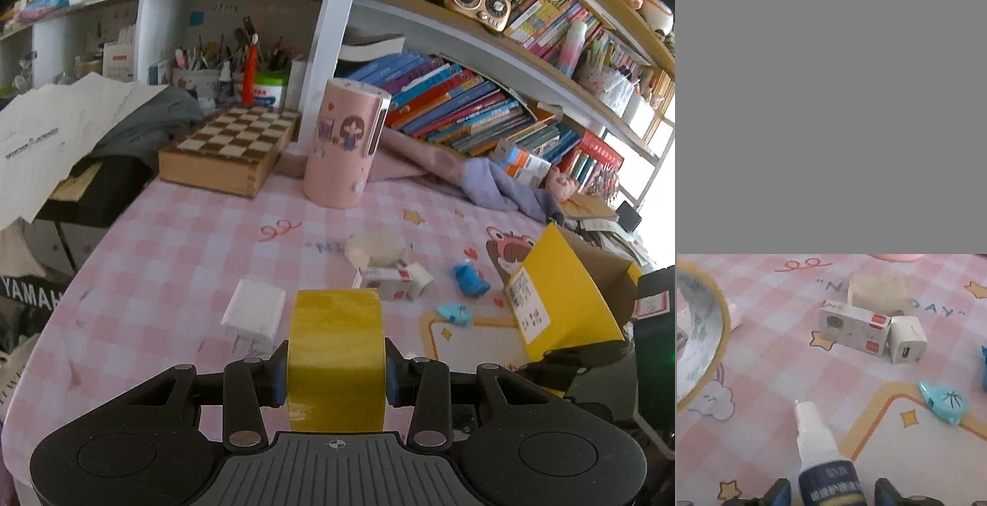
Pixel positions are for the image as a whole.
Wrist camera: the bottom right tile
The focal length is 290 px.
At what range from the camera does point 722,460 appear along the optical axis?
0.595 feet

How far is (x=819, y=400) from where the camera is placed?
8.31 inches

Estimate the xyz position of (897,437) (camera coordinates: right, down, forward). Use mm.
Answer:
(44, 38, 193)

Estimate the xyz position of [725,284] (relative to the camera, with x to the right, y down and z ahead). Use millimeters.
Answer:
(-117, -109, 305)

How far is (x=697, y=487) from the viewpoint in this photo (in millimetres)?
169

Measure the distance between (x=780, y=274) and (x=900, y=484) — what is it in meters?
0.250

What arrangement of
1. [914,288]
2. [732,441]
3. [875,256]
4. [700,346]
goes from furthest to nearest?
[875,256] > [914,288] > [732,441] > [700,346]

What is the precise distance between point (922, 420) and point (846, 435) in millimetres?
55

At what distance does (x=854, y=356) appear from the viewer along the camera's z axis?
23.7cm

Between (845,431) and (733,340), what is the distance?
129 mm

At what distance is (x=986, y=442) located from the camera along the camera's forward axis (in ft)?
0.624

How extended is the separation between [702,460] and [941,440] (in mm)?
163

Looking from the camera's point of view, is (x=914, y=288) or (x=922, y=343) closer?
(x=922, y=343)

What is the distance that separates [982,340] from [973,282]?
0.353 ft

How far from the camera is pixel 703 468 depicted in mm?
177

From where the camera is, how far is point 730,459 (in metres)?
0.182

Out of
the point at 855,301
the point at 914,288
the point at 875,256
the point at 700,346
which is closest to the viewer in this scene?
the point at 700,346

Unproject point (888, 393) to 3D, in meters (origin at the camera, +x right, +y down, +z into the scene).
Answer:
(0.042, 0.009, 0.215)

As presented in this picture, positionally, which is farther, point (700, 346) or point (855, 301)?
point (855, 301)

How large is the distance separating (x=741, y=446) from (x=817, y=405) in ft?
0.197

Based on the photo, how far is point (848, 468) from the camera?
0.410ft

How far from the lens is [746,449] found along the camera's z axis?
0.187 m

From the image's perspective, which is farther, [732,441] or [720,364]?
[720,364]
